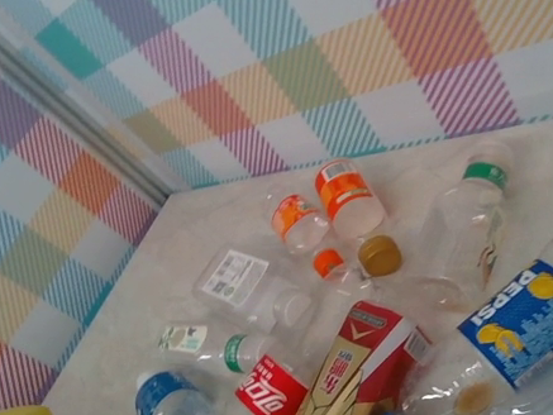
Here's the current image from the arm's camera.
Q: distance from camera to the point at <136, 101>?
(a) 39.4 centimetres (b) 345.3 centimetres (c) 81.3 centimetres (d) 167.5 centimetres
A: c
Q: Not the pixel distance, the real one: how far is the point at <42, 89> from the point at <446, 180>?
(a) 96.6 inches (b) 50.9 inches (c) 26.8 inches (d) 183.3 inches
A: c
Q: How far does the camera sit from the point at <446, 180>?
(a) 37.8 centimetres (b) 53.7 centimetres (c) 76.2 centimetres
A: b
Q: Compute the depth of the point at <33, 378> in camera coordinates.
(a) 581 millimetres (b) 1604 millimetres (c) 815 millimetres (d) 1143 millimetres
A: c
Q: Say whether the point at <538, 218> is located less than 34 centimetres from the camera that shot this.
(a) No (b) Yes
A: a
